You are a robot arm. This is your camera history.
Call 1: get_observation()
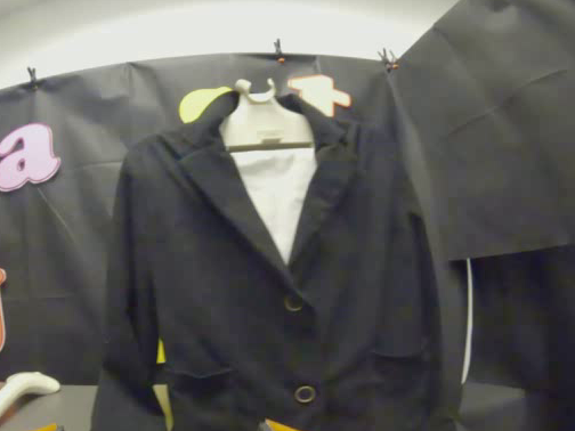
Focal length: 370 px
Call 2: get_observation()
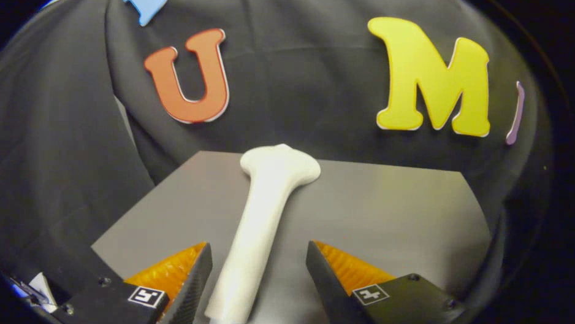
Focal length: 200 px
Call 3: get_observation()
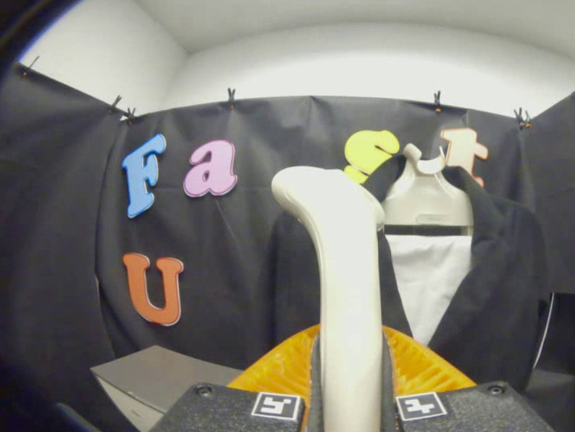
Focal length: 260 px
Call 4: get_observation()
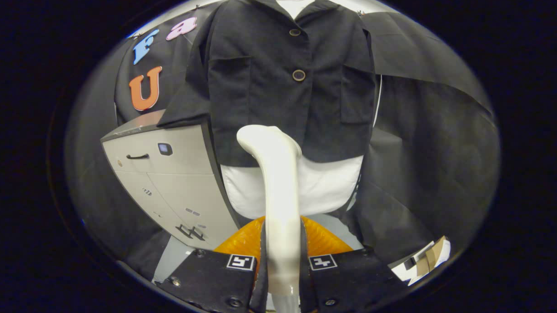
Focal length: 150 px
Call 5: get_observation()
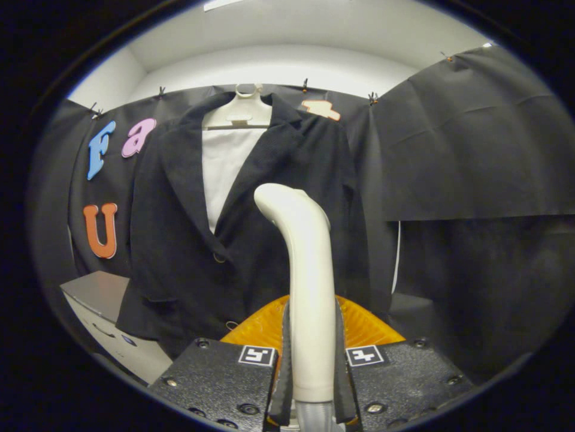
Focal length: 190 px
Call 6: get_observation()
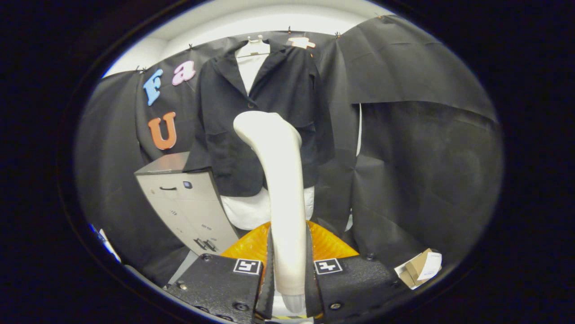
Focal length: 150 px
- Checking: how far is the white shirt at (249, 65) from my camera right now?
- 35.4 centimetres
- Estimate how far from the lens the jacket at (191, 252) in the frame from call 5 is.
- 23.2 centimetres
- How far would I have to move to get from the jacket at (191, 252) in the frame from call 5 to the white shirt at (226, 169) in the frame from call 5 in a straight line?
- 14.6 centimetres
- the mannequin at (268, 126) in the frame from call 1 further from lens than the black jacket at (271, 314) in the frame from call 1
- yep
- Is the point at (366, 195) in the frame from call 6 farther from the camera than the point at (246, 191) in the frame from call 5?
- yep
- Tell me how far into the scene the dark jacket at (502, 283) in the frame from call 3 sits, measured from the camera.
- 22.3 centimetres
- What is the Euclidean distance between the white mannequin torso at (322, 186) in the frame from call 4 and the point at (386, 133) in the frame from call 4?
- 71.2 centimetres
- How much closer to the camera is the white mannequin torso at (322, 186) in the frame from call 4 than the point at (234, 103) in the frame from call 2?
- 13.6 centimetres
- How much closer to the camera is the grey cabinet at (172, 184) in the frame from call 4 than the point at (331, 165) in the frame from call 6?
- 75.7 centimetres
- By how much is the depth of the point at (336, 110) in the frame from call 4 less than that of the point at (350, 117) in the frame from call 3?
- 55.9 centimetres
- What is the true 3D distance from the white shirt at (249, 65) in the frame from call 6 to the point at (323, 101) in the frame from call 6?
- 30.1 centimetres
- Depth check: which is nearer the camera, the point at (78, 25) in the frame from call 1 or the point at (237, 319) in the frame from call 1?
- the point at (237, 319) in the frame from call 1
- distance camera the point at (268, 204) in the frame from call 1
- 46.6 centimetres
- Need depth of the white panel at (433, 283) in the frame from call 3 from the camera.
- 26.0 centimetres
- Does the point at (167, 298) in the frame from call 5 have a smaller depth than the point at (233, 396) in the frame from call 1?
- yep
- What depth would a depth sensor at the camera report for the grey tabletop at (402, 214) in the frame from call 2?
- 17.7 centimetres
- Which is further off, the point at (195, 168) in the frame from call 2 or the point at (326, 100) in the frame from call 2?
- the point at (326, 100) in the frame from call 2
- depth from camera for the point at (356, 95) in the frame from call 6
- 73.6 centimetres
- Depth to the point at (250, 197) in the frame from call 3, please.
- 80.9 centimetres
